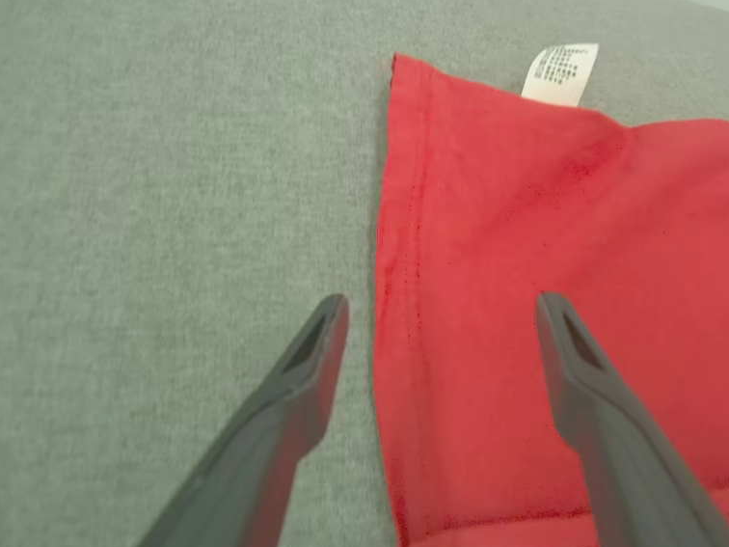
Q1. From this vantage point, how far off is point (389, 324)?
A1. Somewhere near 15.7cm.

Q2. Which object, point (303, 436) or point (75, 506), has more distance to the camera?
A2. Point (75, 506), it's more distant.

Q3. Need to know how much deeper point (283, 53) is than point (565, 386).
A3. Looks like 12.8cm.

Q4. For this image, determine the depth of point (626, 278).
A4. That's 18.1cm.

